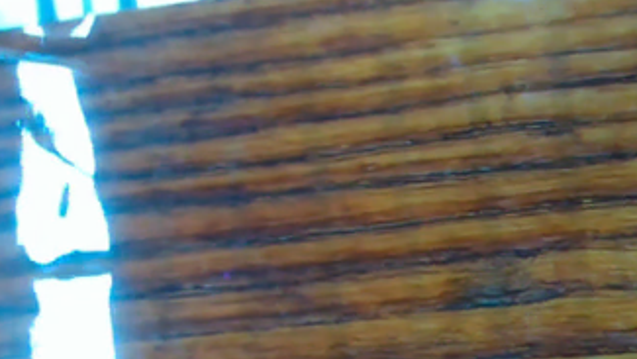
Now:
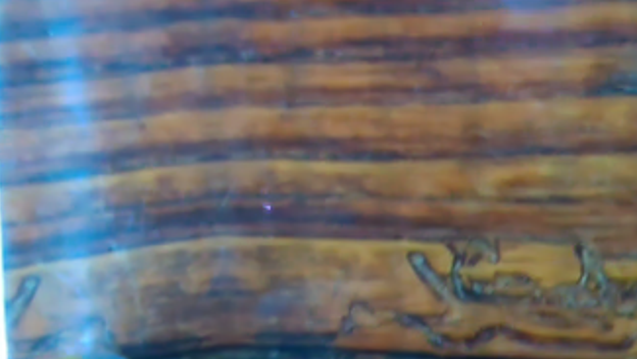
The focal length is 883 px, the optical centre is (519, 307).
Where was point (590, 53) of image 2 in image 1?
[445, 270]
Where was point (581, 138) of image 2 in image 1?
[442, 351]
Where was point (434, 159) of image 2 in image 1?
out of view
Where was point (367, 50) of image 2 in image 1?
[233, 280]
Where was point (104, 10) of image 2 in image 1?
out of view
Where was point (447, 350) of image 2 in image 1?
out of view
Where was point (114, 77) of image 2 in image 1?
out of view
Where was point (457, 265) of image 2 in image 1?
out of view
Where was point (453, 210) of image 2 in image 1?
out of view
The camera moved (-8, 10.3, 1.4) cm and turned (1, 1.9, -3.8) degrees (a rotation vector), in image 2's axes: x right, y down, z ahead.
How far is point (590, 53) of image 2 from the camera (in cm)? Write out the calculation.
In image 1: (445, 270)
Lens distortion: small
Without the rotation = (445, 270) rotated by (-1, -1.9, 3.8) degrees = (418, 280)
Disparity in y = 280 - 53 = 227 px
Pixels from centre = 280 - 307 = -27 px
Depth = (focal length · move down - pixels from centre · move ahead) / disparity = (883 · 10.3 - (-27) · 1.4) / 227 = (9094.9 - (-37.8)) / 227 = 9132.7 / 227 = 40.2 cm
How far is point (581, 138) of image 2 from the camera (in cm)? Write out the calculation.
In image 1: (442, 351)
Lens distortion: small
Without the rotation = (442, 351) rotated by (-1, -1.9, 3.8) degrees = (409, 360)
Disparity in y = 360 - 138 = 222 px
Pixels from centre = 360 - 307 = 53 px
Depth = (focal length · move down - pixels from centre · move ahead) / disparity = (883 · 10.3 - 53 · 1.4) / 222 = (9094.9 - 74.2) / 222 = 9020.7 / 222 = 40.6 cm
